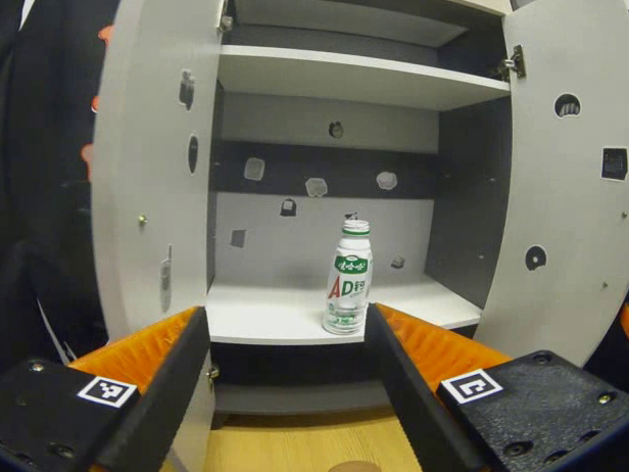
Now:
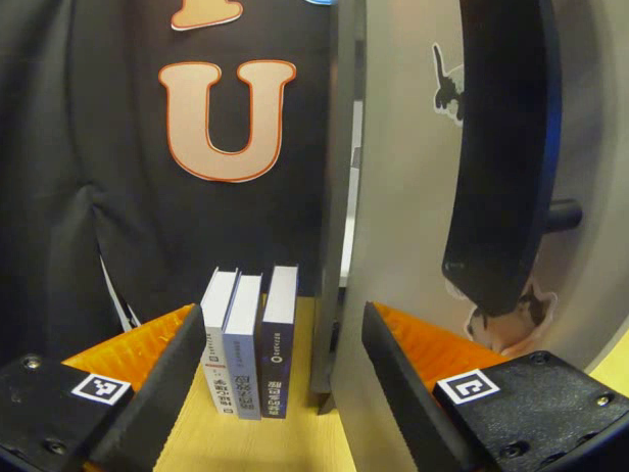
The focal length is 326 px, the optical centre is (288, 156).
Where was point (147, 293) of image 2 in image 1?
[73, 328]
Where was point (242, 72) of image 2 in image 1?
hidden
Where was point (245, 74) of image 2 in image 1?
hidden
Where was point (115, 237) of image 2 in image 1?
[48, 282]
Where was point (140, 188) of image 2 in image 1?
[66, 242]
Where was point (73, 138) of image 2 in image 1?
[10, 196]
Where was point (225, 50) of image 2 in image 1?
hidden
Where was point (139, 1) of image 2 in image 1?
[66, 75]
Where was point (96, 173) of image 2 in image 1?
[30, 228]
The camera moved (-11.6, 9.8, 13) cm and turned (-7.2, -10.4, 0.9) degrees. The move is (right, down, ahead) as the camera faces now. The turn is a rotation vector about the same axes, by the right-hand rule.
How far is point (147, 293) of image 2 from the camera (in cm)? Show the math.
Same point in image 1: (73, 328)
Lens distortion: too large to triangulate
Depth ~ 81.0 cm
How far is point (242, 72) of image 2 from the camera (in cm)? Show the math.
Same point in image 1: hidden, so can't triangulate
Depth ~ 68.7 cm
